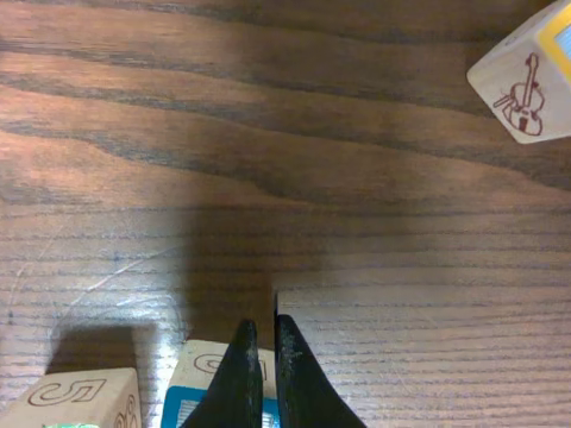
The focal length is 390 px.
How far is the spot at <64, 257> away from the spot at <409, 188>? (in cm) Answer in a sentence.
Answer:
distance from the spot at <64, 257> to the spot at <409, 188> is roughly 11.1 cm
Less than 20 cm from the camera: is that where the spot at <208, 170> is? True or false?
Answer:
True
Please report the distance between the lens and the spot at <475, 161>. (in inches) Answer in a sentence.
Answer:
The depth of the spot at <475, 161> is 5.0 in.
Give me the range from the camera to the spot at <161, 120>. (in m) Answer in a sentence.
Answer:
In camera coordinates, the spot at <161, 120> has a depth of 0.117 m.
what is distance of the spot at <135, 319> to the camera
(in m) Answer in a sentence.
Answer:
The spot at <135, 319> appears at a camera distance of 0.119 m.
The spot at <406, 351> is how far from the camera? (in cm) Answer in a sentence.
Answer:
From where the picture was taken, the spot at <406, 351> is about 12.8 cm away.
